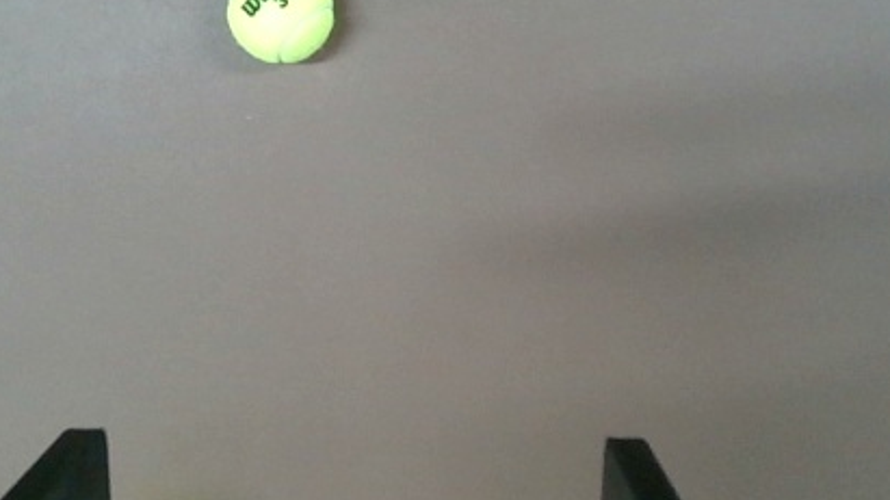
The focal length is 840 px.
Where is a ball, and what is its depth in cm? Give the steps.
Pixel: (280, 11)
Edges: (228, 9), (332, 9)
Size in pixels = 332 − 228 = 104 px
Real size ≈ 6.6 cm
Depth = focal length × real size / size in pixels = 840 × 6.6 / 104 = 53.3 cm
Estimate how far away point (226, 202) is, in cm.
60.3
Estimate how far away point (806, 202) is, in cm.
59.9
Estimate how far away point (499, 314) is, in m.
0.612
